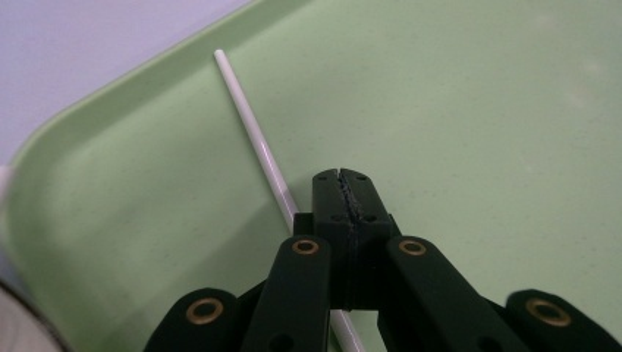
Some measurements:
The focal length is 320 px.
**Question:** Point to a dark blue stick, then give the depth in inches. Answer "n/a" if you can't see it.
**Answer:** n/a

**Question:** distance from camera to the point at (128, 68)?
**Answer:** approximately 5.3 inches

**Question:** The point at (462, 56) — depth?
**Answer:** approximately 6.0 inches

